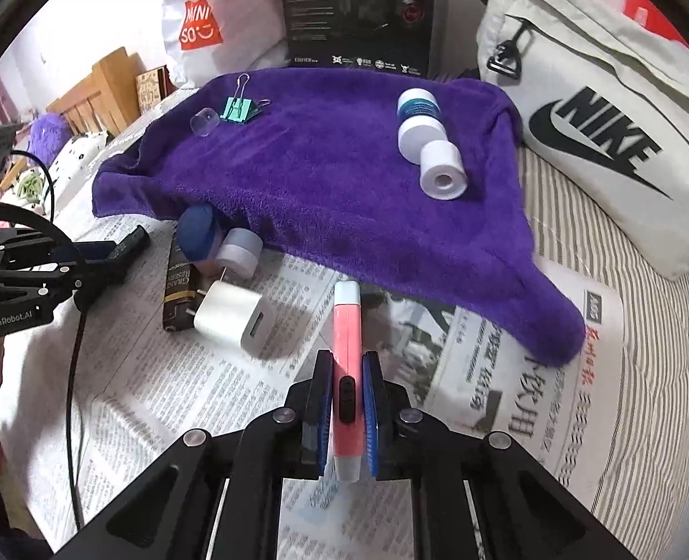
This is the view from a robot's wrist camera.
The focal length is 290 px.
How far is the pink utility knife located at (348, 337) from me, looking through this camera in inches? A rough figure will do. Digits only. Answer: 5
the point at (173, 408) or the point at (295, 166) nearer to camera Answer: point at (173, 408)
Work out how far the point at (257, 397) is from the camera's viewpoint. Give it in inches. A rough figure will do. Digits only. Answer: 5
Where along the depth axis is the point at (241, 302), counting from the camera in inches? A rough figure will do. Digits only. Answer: 5
